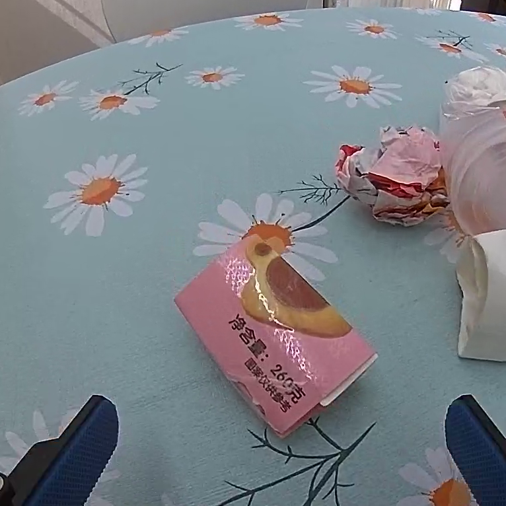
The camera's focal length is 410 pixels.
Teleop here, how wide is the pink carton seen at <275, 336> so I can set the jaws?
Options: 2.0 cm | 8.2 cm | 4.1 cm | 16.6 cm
4.1 cm
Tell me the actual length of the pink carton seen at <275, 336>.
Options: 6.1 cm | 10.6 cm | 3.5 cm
6.1 cm
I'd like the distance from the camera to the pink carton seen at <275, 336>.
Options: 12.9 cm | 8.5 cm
12.9 cm
